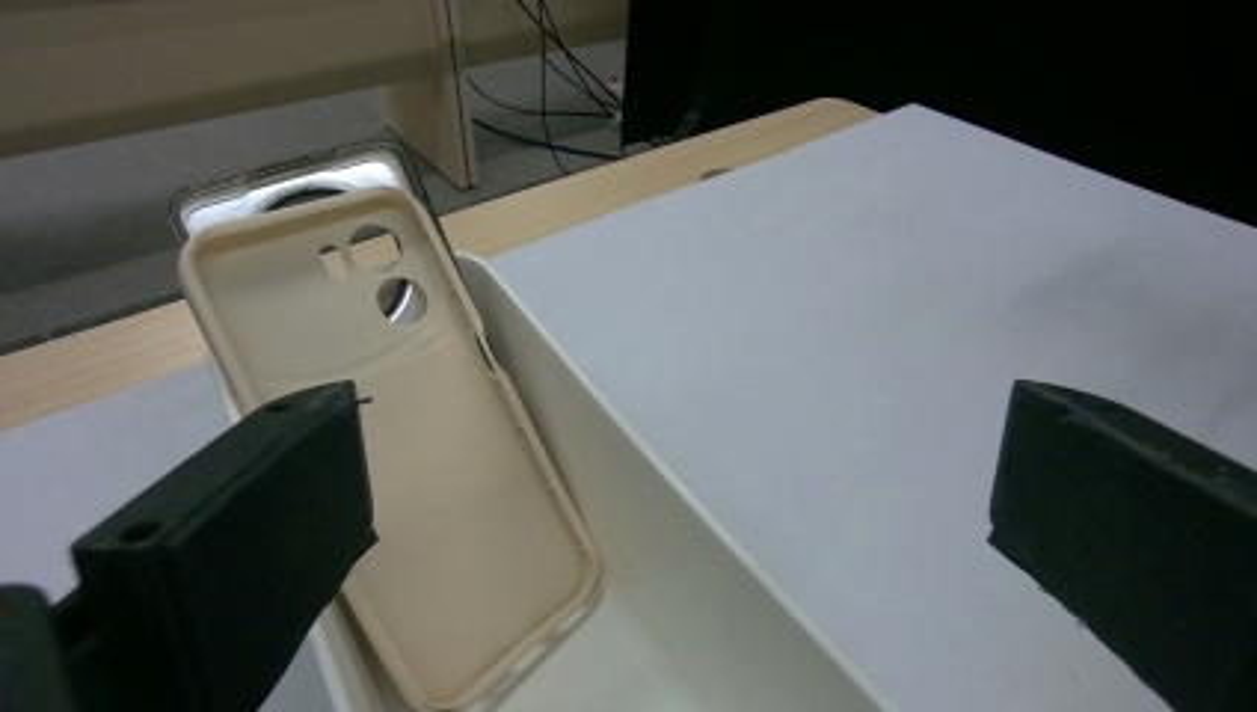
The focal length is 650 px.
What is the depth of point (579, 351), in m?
0.354
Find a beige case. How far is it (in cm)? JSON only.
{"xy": [330, 301], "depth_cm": 21.7}
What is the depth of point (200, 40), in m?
1.265
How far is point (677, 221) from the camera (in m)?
0.461
